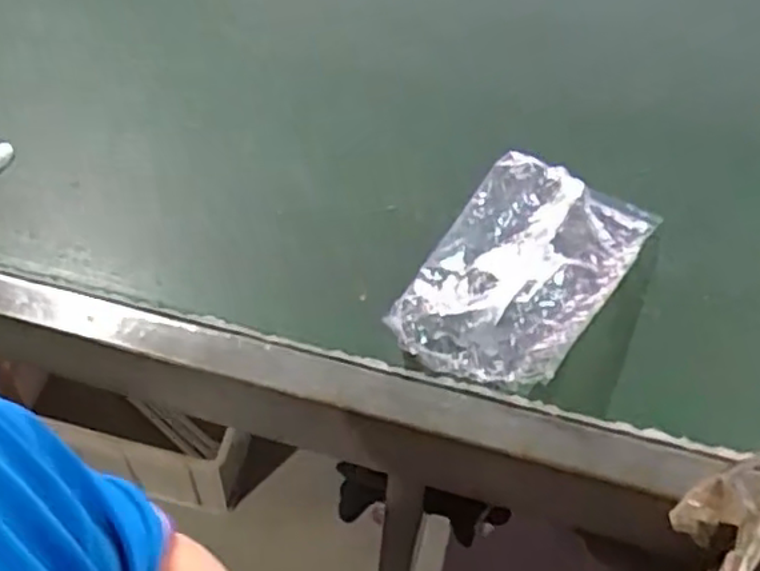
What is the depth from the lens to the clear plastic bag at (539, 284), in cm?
74.9
